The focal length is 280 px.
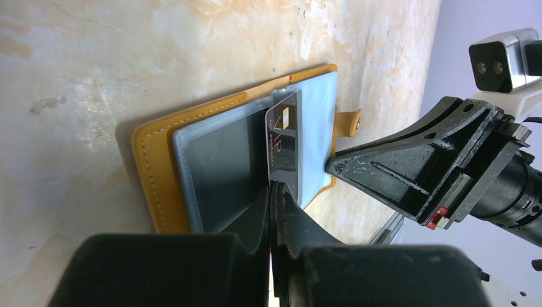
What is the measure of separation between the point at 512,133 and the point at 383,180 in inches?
3.47

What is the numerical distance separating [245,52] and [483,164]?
0.186 metres

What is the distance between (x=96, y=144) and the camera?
0.286 feet

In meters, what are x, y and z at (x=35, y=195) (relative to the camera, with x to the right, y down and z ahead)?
(-0.067, 0.012, 0.077)

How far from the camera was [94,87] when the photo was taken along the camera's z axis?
83 mm

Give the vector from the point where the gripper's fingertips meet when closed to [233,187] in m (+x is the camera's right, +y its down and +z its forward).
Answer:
(-0.020, -0.003, -0.018)

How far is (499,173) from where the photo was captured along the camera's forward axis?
20.5cm

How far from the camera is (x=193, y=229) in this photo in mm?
117

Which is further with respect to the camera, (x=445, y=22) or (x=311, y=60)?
(x=445, y=22)

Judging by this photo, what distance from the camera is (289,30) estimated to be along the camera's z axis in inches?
6.28

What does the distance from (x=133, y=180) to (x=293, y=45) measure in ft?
0.386

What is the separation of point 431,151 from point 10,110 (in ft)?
0.769

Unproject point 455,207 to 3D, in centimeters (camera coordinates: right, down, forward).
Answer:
(13.4, 4.0, 20.3)

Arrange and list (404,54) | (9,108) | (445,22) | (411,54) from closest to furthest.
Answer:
(9,108) < (404,54) < (411,54) < (445,22)

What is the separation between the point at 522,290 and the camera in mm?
600

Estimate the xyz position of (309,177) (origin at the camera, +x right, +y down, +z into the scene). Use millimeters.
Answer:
(24, 17, 199)

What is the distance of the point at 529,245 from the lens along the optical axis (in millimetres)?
600

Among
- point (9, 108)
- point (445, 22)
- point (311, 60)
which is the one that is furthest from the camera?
point (445, 22)

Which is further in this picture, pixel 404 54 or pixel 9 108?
pixel 404 54

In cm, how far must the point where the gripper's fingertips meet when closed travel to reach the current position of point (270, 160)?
1.6

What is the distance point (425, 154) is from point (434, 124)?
0.094ft

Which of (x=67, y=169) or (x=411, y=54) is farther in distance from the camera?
(x=411, y=54)

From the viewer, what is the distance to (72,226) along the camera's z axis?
0.086 meters

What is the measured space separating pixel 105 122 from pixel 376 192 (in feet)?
0.644

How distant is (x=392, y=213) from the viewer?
0.587 meters

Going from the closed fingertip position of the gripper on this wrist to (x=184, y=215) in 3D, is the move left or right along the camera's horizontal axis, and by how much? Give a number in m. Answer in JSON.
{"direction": "left", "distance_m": 0.038}

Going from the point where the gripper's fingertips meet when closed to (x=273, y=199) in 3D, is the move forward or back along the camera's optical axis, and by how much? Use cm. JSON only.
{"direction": "back", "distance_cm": 2.3}
